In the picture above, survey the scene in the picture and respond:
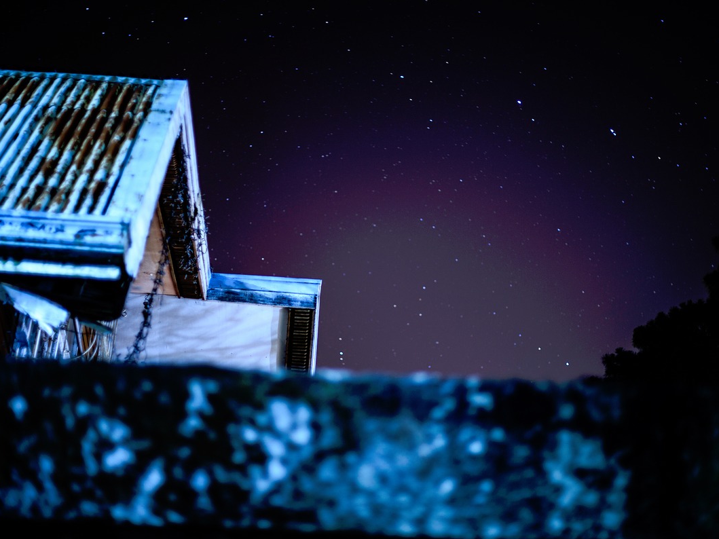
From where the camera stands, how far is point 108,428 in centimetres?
65

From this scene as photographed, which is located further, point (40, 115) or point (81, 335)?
point (81, 335)

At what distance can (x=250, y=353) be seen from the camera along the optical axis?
947cm

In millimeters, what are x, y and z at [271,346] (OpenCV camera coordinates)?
(-1871, 1633, 9503)

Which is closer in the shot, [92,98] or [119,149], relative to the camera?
[119,149]

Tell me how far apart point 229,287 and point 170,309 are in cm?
130

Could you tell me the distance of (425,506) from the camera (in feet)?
2.18

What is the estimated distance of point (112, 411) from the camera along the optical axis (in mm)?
645

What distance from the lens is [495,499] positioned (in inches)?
26.5

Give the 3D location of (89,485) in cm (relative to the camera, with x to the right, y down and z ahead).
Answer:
(-41, 32, 68)

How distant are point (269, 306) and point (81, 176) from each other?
576 cm

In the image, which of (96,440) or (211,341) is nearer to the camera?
(96,440)

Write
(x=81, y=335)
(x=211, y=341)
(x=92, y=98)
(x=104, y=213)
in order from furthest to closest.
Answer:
(x=211, y=341), (x=81, y=335), (x=92, y=98), (x=104, y=213)

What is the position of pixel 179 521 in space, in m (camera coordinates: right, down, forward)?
(-0.27, 0.38, 0.69)

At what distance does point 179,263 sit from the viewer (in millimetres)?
8392

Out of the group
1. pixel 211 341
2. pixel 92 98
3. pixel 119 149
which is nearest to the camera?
pixel 119 149

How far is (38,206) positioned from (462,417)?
14.3ft

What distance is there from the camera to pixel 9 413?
0.66m

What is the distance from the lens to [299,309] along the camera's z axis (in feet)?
31.6

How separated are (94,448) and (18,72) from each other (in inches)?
283

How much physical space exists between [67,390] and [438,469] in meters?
0.55

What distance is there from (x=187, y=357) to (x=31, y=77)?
5623mm

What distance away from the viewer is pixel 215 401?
0.64 meters
